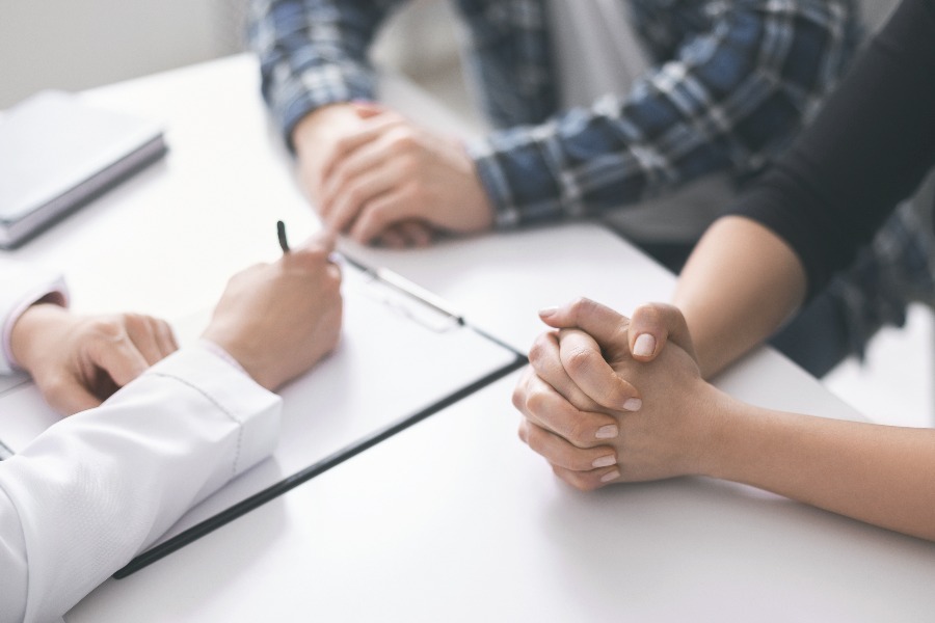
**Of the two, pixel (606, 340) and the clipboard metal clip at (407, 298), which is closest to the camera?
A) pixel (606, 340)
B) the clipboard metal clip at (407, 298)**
A) pixel (606, 340)

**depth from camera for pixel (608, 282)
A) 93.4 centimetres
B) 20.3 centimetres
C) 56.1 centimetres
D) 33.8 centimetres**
A) 93.4 centimetres

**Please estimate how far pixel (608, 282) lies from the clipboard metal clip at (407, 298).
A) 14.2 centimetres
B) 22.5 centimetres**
A) 14.2 centimetres

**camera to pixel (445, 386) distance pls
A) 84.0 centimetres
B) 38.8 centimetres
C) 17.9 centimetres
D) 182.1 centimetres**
A) 84.0 centimetres

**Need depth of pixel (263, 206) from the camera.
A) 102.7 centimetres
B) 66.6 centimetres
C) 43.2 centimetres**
A) 102.7 centimetres

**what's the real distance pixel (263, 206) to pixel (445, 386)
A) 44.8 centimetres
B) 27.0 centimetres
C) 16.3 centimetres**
B) 27.0 centimetres

